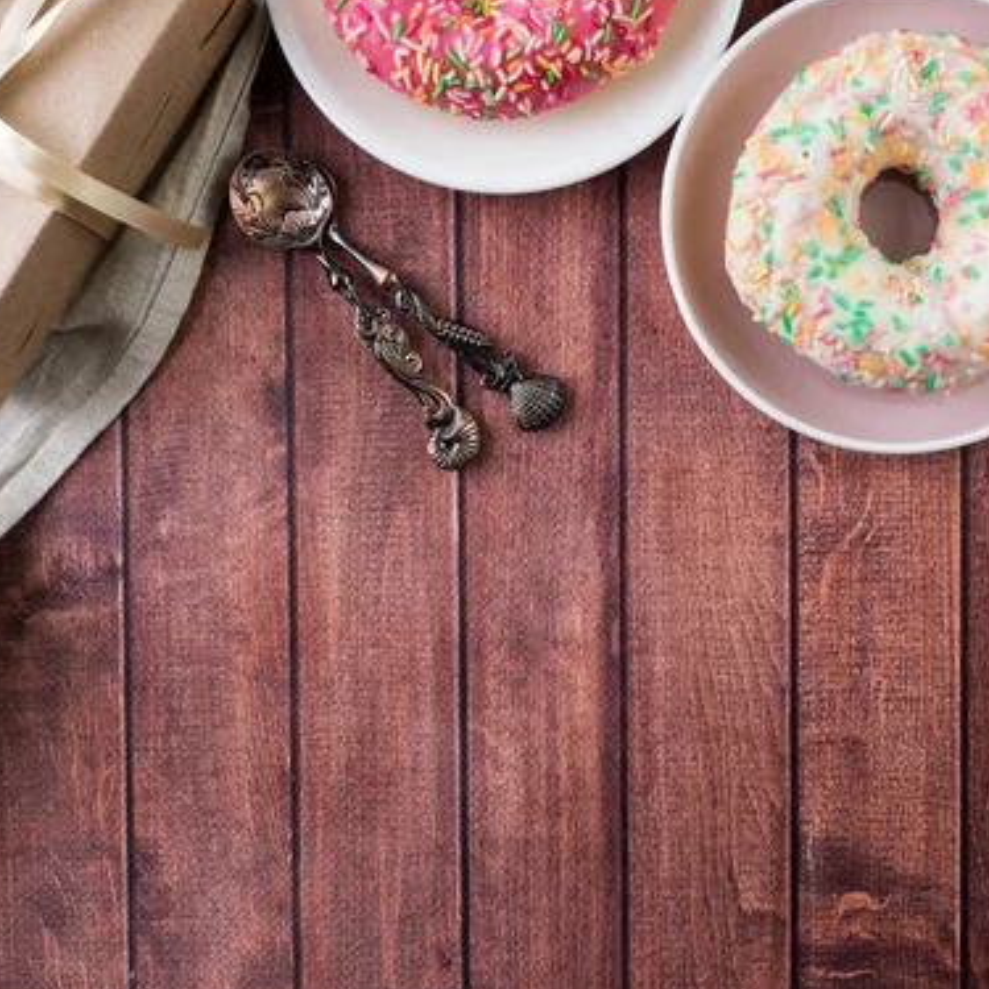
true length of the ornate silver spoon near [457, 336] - 4 inches
